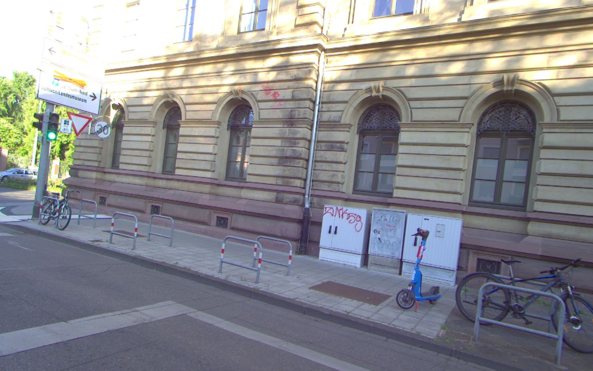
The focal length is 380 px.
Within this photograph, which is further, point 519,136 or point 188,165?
point 188,165

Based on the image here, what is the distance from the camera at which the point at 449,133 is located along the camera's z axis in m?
9.02

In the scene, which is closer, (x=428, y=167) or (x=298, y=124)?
(x=428, y=167)

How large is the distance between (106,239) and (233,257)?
3.32m

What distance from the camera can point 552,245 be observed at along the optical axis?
7.73 m

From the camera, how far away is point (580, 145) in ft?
25.4

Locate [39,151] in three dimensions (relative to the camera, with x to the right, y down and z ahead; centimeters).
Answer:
(-2935, -374, 4243)

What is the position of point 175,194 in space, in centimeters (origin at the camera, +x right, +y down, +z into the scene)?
(-412, 29, 1270)

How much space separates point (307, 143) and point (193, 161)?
4.19 meters

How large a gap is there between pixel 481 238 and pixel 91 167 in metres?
14.6

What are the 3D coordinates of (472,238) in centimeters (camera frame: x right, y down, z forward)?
(391, 114, 842)

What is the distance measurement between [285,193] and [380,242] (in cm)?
309

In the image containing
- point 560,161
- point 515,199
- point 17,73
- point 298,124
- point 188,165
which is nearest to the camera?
point 560,161

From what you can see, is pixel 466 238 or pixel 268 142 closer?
pixel 466 238

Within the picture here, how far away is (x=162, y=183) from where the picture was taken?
45.0 ft

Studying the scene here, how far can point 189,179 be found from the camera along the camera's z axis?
1244 cm

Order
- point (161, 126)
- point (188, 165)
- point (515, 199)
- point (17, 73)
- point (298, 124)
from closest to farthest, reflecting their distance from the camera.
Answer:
1. point (515, 199)
2. point (298, 124)
3. point (188, 165)
4. point (161, 126)
5. point (17, 73)

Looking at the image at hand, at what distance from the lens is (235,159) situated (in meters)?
13.0

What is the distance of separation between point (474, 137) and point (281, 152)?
4961 millimetres

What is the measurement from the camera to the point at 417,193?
9257mm

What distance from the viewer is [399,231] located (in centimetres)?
878

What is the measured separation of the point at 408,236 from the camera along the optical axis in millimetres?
8609

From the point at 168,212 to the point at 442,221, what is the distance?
875cm
